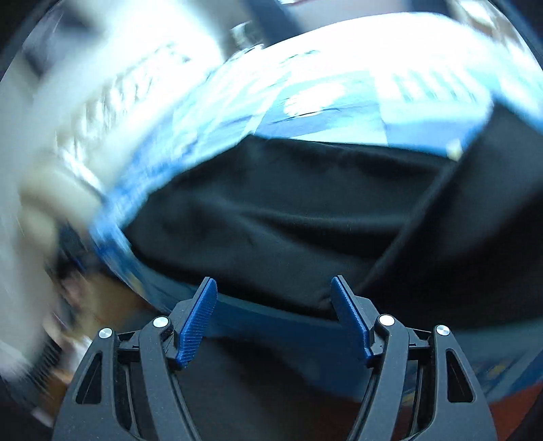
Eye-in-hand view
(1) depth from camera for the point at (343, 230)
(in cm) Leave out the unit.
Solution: 16.9
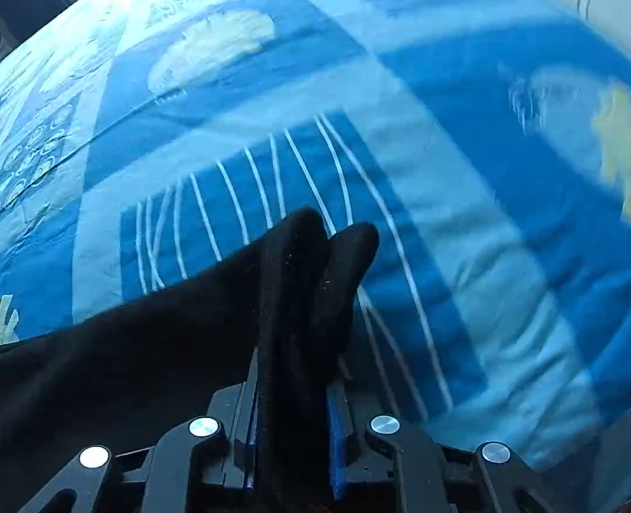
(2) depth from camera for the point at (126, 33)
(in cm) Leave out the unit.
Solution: 40.3
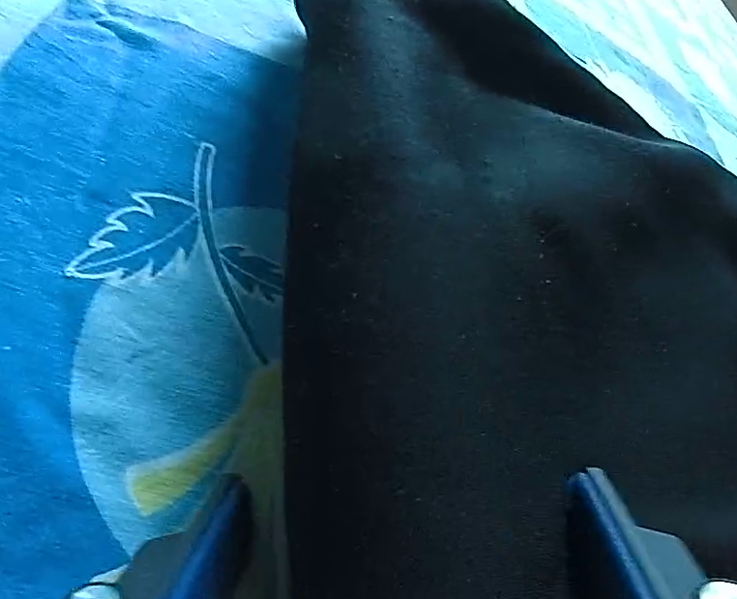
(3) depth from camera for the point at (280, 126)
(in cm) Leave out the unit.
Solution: 17.8
